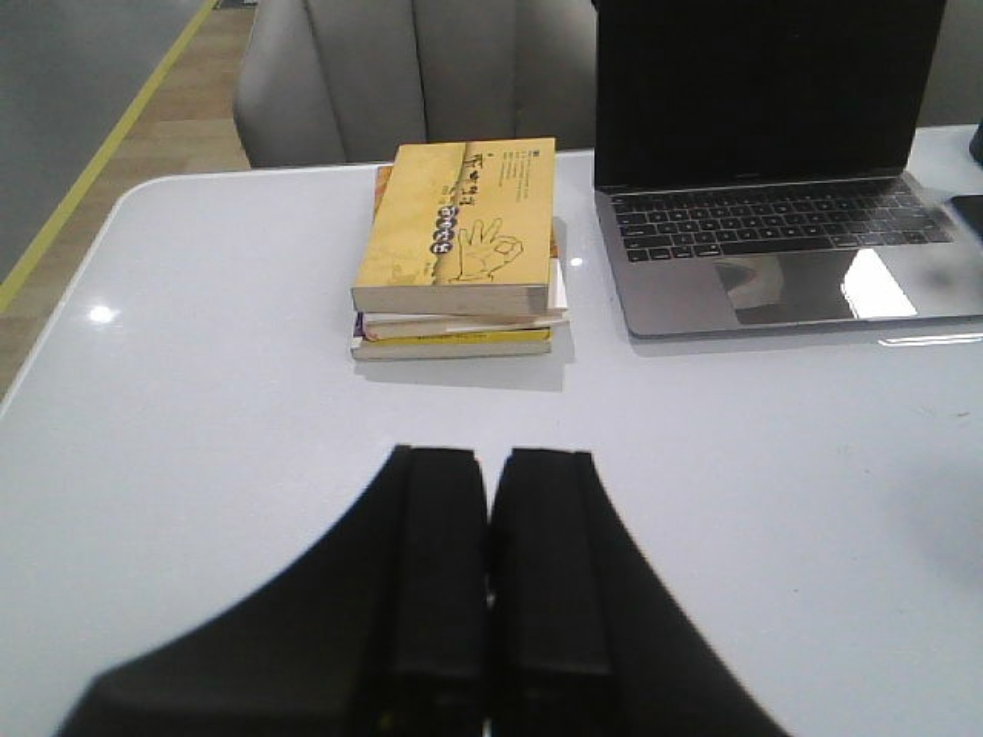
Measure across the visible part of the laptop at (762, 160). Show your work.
True size ≈ 29.7 cm
Edges: (595, 171), (908, 151)
Apparent size = √((908 − 595)² + (171 − 151)²) = 314 px
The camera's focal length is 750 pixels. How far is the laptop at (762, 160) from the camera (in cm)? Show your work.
Depth = focal length × true size ÷ apparent size = 750 × 29.7 ÷ 314 = 70.9 cm
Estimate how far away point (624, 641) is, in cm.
7.6
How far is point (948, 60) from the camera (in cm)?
93.8
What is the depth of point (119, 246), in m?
0.71
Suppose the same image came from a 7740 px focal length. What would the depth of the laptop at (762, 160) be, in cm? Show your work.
Depth = focal length × true size ÷ apparent size = 7740 × 29.7 ÷ 314 = 732.1 cm
